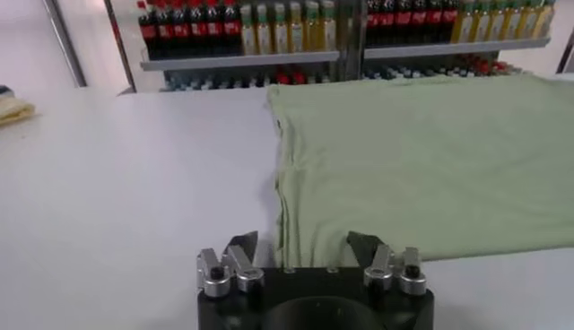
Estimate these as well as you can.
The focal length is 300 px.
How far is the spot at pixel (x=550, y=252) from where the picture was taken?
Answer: 23.0 centimeters.
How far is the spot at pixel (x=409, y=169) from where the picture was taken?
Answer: 32.3 centimeters.
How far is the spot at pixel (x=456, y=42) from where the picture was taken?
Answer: 137.8 centimeters.
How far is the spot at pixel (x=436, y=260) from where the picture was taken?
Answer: 22.8 centimeters.
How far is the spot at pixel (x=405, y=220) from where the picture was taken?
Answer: 26.1 centimeters.
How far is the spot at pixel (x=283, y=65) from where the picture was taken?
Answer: 155.9 centimeters.
